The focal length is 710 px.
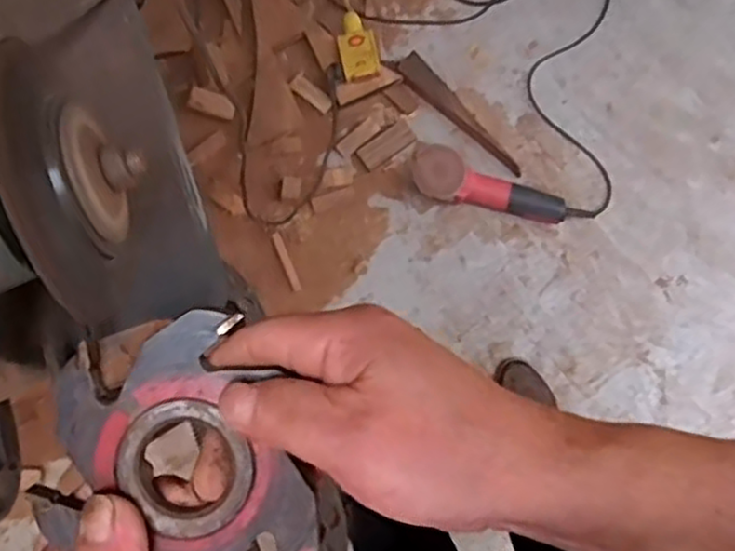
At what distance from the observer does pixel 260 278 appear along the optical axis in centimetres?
128.0

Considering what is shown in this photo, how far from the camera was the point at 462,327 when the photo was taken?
4.161 ft

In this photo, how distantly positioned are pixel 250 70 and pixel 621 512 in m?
1.14

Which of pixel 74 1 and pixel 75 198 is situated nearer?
pixel 75 198

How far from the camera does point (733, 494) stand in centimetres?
26.6

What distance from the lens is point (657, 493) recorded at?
0.853 feet

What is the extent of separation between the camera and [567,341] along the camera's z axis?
50.92 inches

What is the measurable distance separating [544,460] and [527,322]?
1.05 m

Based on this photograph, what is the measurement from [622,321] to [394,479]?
1.12 m

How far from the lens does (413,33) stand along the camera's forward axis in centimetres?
129.3

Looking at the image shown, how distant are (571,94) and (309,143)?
501mm

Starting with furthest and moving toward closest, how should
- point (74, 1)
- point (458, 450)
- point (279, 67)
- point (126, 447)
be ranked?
point (279, 67) > point (74, 1) > point (126, 447) > point (458, 450)

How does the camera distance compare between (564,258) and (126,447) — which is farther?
(564,258)

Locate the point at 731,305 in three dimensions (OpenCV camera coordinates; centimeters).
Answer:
(63.8, 4.9, 126.1)

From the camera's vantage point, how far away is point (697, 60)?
1294mm

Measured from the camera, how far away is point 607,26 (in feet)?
4.27

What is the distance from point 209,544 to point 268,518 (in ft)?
0.08

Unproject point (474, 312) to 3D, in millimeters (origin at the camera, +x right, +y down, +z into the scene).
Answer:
(187, 60, 1266)

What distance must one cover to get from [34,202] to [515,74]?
46.39 inches

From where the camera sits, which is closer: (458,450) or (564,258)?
(458,450)

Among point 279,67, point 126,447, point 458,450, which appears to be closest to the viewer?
point 458,450

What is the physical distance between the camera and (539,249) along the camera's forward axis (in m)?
1.28

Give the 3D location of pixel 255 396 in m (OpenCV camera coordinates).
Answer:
(-0.041, 0.043, 0.264)
